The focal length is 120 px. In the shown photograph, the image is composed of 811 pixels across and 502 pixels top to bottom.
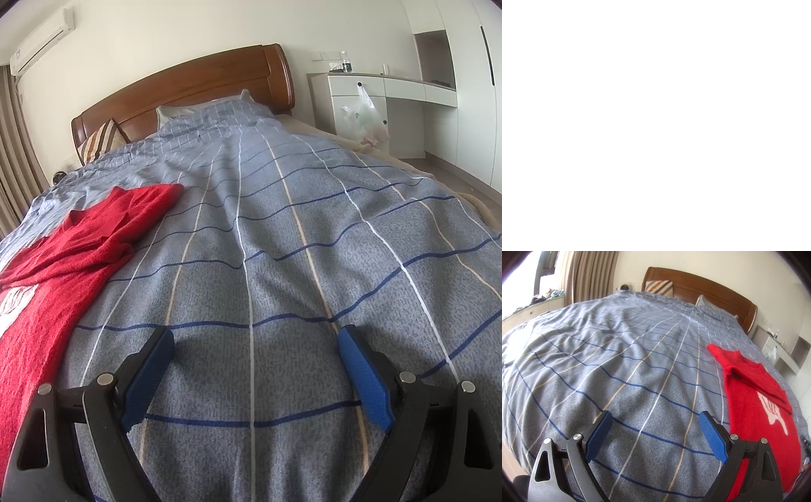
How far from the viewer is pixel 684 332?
0.374 m

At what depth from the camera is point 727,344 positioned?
17.14 inches

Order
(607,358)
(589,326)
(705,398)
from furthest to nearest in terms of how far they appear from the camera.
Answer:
(589,326) > (607,358) > (705,398)

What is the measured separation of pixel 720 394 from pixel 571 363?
25.2 centimetres

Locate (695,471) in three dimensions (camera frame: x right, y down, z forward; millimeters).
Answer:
(40, 91, 86)

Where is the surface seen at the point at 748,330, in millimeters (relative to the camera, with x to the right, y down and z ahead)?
(1443, -743, 1296)

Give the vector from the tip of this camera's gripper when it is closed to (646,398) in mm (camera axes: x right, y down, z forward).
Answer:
(-9, -12, 9)

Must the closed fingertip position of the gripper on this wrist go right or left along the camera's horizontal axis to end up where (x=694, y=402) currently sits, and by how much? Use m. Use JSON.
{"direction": "right", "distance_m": 0.053}

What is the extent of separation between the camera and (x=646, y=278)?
4.389ft

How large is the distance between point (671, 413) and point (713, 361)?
8.06 inches

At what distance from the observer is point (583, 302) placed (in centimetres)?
48.1

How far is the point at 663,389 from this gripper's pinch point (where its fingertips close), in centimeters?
3.6

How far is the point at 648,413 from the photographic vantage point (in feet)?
0.412

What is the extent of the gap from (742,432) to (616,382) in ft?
0.617

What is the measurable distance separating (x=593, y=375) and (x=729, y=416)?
20.0 cm

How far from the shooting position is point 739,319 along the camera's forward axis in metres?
1.259

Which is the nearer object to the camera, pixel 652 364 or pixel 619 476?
pixel 619 476

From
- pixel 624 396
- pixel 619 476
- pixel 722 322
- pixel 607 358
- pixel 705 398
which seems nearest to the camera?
pixel 619 476

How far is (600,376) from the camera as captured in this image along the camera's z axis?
15.0cm

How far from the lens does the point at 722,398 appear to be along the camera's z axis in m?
0.169

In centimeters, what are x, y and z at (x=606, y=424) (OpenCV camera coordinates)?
(-4.2, 4.0, 9.4)

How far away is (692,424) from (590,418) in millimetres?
112

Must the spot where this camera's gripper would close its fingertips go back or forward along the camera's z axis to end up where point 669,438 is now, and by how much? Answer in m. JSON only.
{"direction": "back", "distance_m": 0.021}

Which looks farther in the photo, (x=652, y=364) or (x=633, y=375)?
(x=652, y=364)

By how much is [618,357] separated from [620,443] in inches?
5.45

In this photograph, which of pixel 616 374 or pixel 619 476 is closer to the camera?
pixel 619 476

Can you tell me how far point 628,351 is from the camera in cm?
20.8
